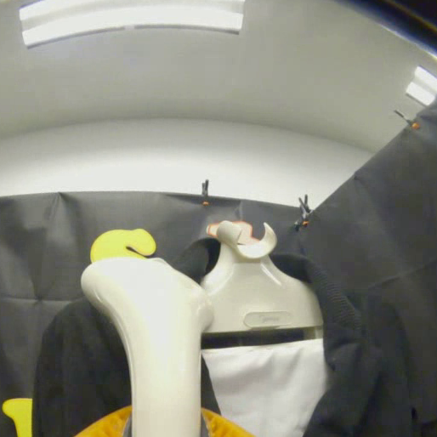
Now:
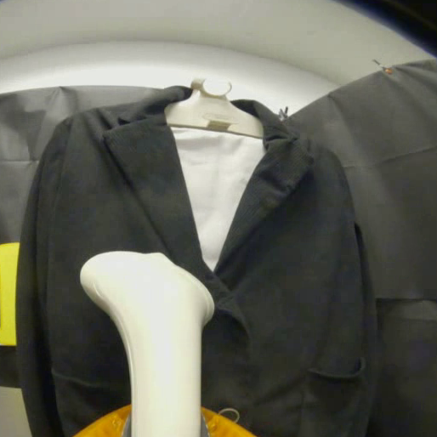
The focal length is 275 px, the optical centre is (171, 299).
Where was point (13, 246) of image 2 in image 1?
[26, 402]
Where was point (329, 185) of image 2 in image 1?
[399, 381]
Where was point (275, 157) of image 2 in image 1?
[349, 379]
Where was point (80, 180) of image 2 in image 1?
out of view
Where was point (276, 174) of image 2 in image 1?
[349, 409]
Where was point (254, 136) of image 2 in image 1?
[316, 327]
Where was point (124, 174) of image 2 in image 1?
out of view
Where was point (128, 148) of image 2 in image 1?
hidden
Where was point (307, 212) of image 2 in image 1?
out of view
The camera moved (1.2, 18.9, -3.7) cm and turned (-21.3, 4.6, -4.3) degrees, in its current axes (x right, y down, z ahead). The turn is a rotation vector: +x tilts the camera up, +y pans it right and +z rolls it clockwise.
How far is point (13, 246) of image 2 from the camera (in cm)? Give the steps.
Same point in image 1: (26, 402)
Lens distortion: too large to triangulate
Estimated depth: about 61.4 cm
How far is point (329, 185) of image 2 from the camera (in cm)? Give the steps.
Same point in image 1: (399, 381)
Lens distortion: too large to triangulate
Estimated depth: about 26.3 cm
